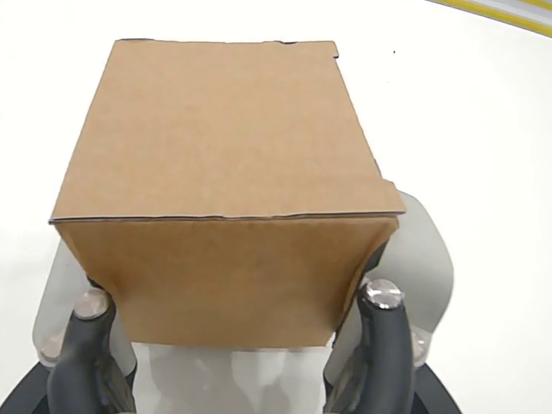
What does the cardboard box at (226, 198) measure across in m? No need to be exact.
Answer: 0.08 meters
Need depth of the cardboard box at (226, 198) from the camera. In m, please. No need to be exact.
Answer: 0.08 meters
